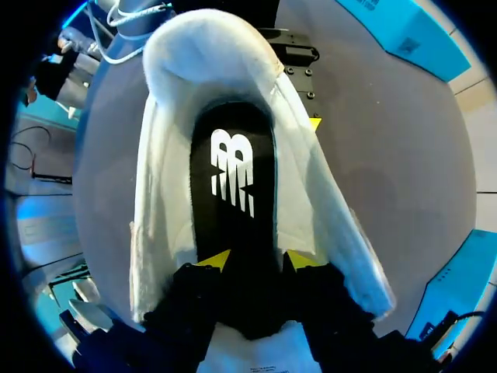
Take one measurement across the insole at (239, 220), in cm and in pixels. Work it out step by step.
Physical size ≈ 5.7 cm
Edge pixels: (193, 223), (274, 218)
Size in pixels = √((274 − 193)² + (223 − 218)²) = 81 px
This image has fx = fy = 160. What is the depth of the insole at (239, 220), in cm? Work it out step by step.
Depth = focal length × physical size / size in pixels = 160 × 5.7 / 81 = 11.3 cm
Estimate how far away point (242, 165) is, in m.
0.106
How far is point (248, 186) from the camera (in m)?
0.107
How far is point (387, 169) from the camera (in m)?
0.139
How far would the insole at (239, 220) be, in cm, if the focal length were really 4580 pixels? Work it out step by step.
Depth = focal length × physical size / size in pixels = 4580 × 5.7 / 81 = 322.3 cm
